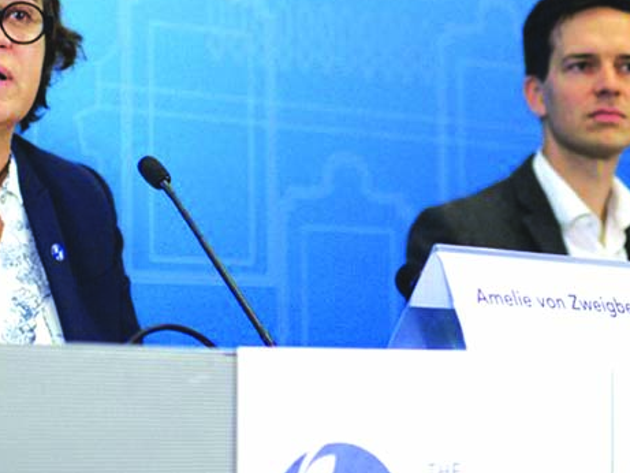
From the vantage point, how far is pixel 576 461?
5.61 ft

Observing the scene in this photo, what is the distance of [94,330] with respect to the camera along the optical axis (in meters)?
2.47

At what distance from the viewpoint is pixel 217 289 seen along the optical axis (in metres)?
3.30

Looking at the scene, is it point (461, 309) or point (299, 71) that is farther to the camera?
point (299, 71)

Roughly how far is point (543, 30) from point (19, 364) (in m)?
2.56

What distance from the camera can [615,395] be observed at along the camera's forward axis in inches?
69.0

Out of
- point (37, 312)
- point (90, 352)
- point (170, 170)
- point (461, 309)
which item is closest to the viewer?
point (90, 352)

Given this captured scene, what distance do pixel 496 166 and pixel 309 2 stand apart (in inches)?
26.6

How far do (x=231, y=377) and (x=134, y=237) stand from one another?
1.73 m

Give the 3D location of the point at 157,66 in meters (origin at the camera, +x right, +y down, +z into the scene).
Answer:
(-0.31, -0.34, 3.22)

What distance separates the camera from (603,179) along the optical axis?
3.49 meters

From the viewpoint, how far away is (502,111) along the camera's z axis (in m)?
3.89

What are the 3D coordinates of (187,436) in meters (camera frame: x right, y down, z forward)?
(-0.11, 0.18, 1.43)

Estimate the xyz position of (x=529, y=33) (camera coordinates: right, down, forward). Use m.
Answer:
(0.49, -0.47, 3.75)

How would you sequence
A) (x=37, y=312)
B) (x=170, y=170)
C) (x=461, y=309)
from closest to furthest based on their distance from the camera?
(x=461, y=309) → (x=37, y=312) → (x=170, y=170)

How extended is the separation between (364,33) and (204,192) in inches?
22.4

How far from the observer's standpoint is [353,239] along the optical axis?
11.7 ft

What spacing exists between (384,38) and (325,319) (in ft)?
2.11

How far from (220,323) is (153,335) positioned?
14 centimetres

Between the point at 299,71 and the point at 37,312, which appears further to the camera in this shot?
the point at 299,71

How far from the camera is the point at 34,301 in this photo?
7.95 ft

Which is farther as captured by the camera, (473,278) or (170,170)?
(170,170)

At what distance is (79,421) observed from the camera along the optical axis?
1.36 m
